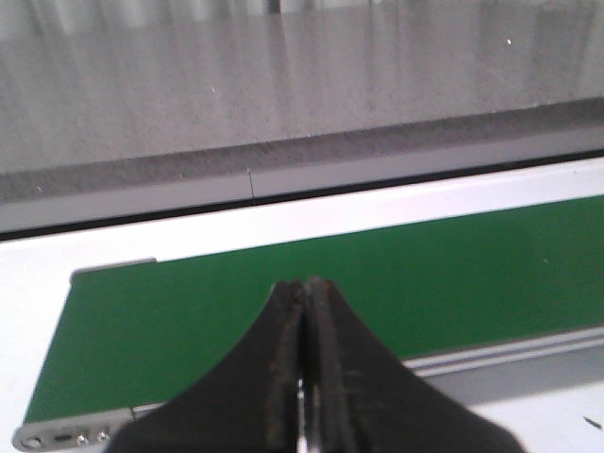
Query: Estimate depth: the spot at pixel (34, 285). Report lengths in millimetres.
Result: It's 526 millimetres away.
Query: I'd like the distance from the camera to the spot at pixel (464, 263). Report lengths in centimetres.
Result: It's about 40.9 centimetres away.
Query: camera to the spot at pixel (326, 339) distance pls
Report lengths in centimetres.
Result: Around 8.7 centimetres.
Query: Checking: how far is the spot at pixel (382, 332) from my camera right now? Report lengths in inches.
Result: I'd say 13.9 inches.
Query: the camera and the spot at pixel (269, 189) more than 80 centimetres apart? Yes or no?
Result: no
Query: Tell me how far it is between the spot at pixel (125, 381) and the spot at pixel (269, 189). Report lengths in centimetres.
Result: Around 33.3 centimetres, point to point.
